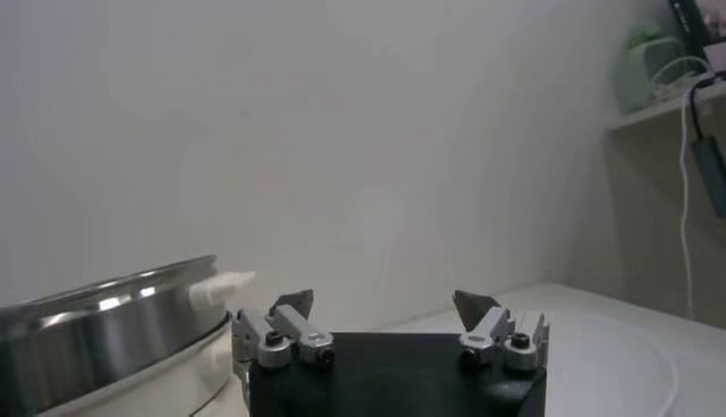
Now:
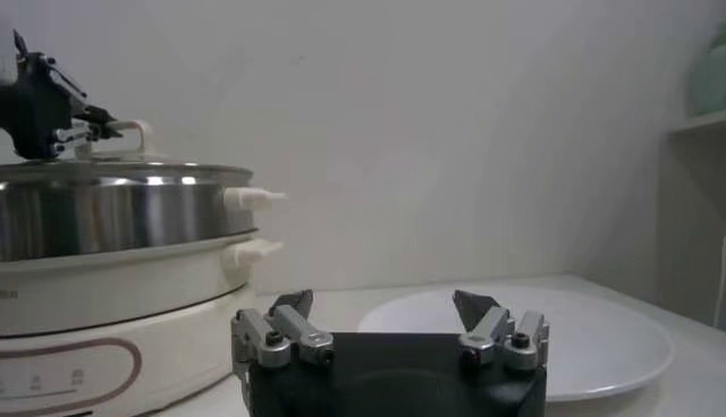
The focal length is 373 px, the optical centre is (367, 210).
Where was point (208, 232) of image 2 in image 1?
[180, 342]
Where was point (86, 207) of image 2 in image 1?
[28, 358]
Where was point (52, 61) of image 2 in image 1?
out of view
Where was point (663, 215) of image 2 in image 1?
[618, 208]
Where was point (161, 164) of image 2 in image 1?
[113, 284]
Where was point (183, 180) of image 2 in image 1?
[141, 294]
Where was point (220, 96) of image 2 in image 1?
[165, 164]
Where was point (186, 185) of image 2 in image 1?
[145, 297]
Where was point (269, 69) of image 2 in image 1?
[213, 128]
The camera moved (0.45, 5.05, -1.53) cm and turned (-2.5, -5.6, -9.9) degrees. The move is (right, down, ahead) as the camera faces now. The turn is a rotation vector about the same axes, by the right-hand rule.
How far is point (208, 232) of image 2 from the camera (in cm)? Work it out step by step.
Same point in image 1: (180, 342)
Lens distortion: small
Corrected for the turn = (180, 342) rotated by (2.5, 5.6, 9.9) degrees = (208, 290)
Disparity in y = 290 - 232 = 58 px
Pixels from centre = 290 - 210 = 80 px
Depth = (focal length * move down - pixels from centre * move ahead) / disparity = (373 * 5.05 - 80 * (-1.53)) / 58 = (1883.65 - (-122.4)) / 58 = 2006.05 / 58 = 34.6 cm
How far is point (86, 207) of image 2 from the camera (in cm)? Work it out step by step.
Same point in image 1: (28, 358)
Lens distortion: small
Corrected for the turn = (28, 358) rotated by (2.5, 5.6, 9.9) degrees = (76, 277)
Disparity in y = 277 - 207 = 70 px
Pixels from centre = 277 - 210 = 67 px
Depth = (focal length * move down - pixels from centre * move ahead) / disparity = (373 * 5.05 - 67 * (-1.53)) / 70 = (1883.65 - (-102.51)) / 70 = 1986.16 / 70 = 28.4 cm
